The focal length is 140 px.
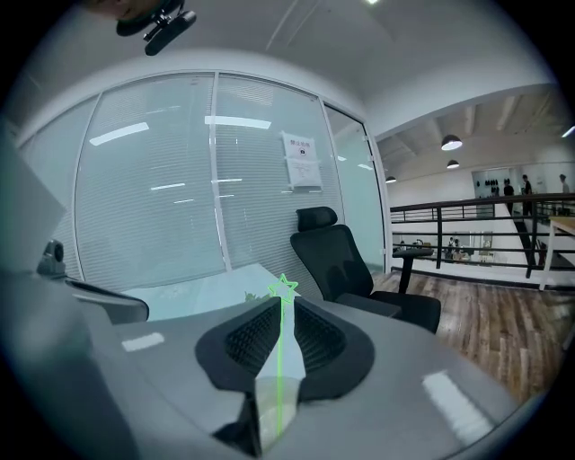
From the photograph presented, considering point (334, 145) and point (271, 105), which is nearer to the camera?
point (271, 105)

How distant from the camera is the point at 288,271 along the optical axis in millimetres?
1015

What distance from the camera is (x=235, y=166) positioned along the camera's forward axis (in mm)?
839

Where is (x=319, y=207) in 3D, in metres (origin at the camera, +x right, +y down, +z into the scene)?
(0.261, -0.182, 1.045)

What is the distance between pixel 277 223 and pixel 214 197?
458 millimetres

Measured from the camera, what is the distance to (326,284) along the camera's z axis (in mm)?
762

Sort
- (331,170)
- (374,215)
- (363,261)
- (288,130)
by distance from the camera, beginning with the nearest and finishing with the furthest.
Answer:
(363,261) < (288,130) < (331,170) < (374,215)

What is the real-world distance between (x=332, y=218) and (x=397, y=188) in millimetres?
5861

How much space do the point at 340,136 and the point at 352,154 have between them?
0.264 metres

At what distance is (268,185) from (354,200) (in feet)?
3.360

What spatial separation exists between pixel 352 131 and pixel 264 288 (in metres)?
2.114

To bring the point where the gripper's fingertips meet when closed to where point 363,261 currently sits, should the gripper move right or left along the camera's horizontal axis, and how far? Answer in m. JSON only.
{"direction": "right", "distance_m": 0.580}

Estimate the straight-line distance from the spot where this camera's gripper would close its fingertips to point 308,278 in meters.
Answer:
1.071

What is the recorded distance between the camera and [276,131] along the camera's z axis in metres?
0.964

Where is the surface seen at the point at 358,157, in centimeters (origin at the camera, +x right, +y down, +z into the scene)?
(92.9, -93.9, 152.2)

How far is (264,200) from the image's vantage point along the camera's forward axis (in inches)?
36.74

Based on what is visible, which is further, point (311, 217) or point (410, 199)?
point (410, 199)

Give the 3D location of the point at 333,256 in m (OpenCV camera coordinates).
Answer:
(0.321, 0.178, 0.882)

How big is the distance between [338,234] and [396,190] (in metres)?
5.922

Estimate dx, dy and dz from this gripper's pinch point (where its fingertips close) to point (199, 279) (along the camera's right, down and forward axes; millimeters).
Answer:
(-504, 239, 588)

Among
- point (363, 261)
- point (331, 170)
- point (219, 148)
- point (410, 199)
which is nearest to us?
point (219, 148)

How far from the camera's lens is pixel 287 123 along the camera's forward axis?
39.63 inches

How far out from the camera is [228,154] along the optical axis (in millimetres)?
812

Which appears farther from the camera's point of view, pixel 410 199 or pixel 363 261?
pixel 410 199

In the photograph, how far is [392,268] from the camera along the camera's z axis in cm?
184.5

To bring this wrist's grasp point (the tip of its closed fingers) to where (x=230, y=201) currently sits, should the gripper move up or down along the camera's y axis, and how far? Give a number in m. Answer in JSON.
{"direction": "up", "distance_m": 0.236}

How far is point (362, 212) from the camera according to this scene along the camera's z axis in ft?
4.978
